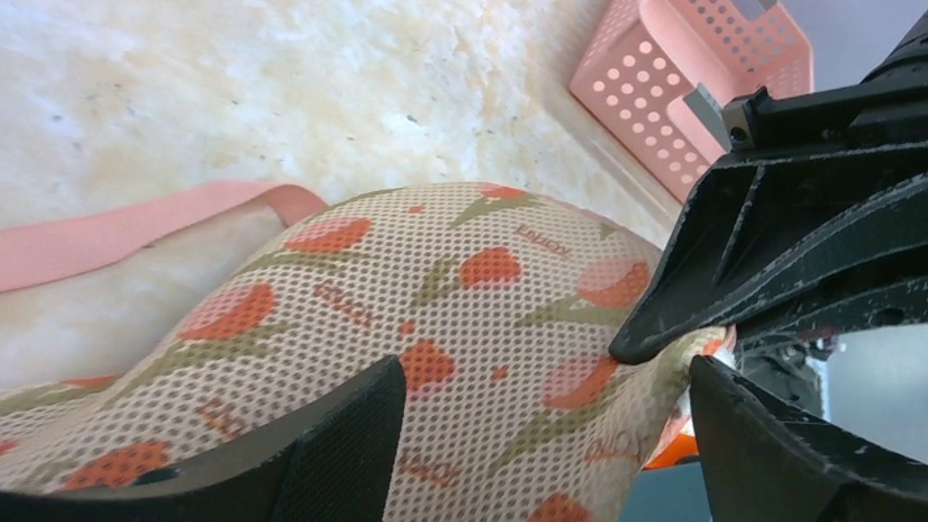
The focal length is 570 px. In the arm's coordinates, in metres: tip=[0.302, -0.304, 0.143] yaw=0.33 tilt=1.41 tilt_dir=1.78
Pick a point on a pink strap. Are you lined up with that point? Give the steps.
Pink strap: pixel (116, 230)
Where the gripper would land, going straight down: (494, 397)
Error right in the image ≈ -0.110 m
Error up in the image ≈ 0.067 m
Image right, in the arm's axes = (cos(yaw), sin(yaw)) = (cos(0.33), sin(0.33)) = (0.946, 0.324)
Image up, in the arm's axes = (-sin(yaw), cos(yaw)) = (-0.324, 0.946)
Move = error right × image right + error up × image up = -0.110 × (0.946, 0.324) + 0.067 × (-0.324, 0.946) = (-0.126, 0.028) m
Goal = tip + move = (0.302, -0.304) + (-0.126, 0.028) = (0.176, -0.276) m
Length of the move = √((-0.126)² + 0.028²) = 0.129 m
Lined up (within 0.02 m)? 0.129 ≥ 0.02, so no
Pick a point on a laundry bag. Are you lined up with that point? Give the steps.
Laundry bag: pixel (481, 336)
Where the gripper would land, going straight down: (494, 397)
Error right in the image ≈ -0.001 m
Error up in the image ≈ 0.022 m
Image right, in the arm's axes = (cos(yaw), sin(yaw)) = (cos(0.33), sin(0.33)) = (0.946, 0.324)
Image up, in the arm's axes = (-sin(yaw), cos(yaw)) = (-0.324, 0.946)
Move = error right × image right + error up × image up = -0.001 × (0.946, 0.324) + 0.022 × (-0.324, 0.946) = (-0.008, 0.020) m
Goal = tip + move = (0.302, -0.304) + (-0.008, 0.020) = (0.294, -0.284) m
Length of the move = √((-0.008)² + 0.020²) = 0.022 m
Lined up (within 0.02 m)? 0.022 ≥ 0.02, so no
